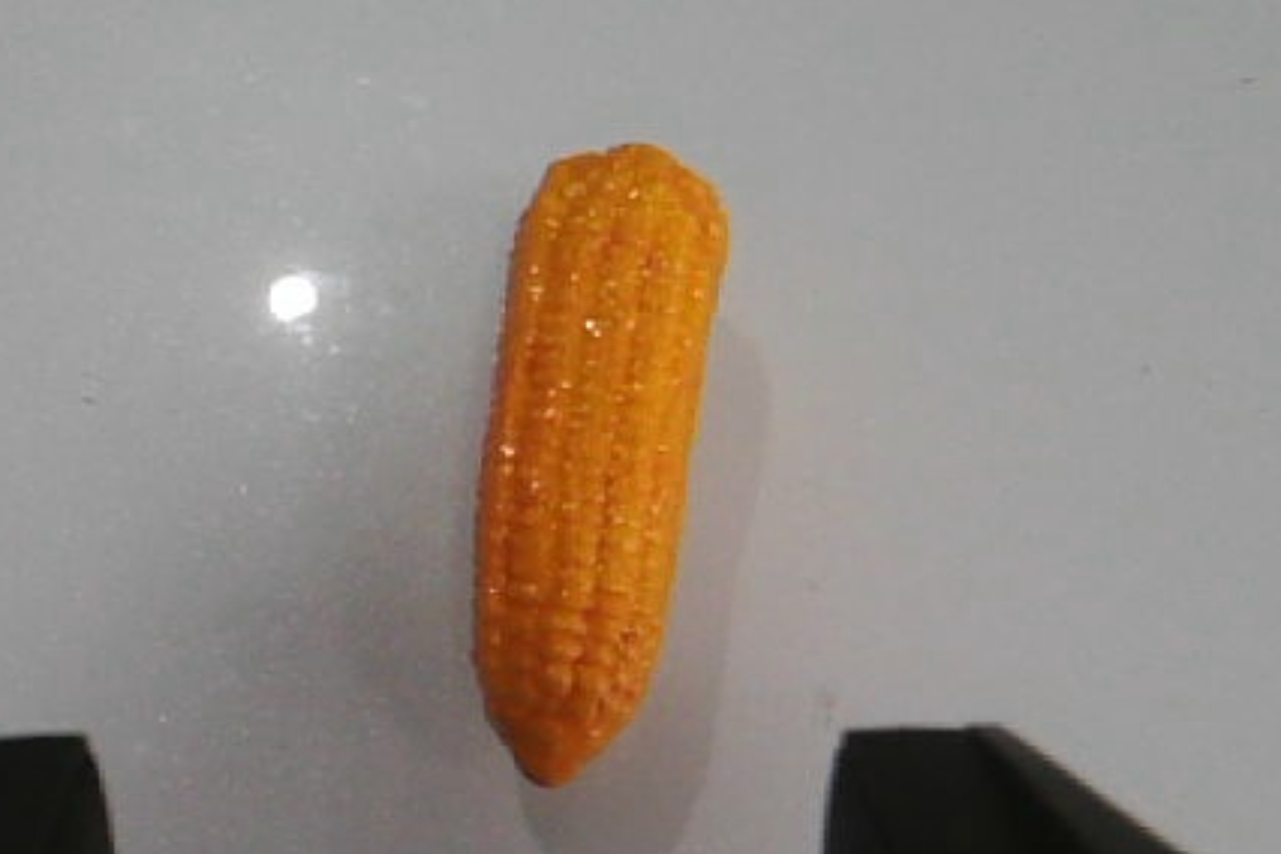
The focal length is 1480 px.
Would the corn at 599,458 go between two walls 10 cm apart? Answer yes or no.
yes
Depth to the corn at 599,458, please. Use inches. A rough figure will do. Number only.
11
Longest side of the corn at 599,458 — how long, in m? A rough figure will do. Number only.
0.13
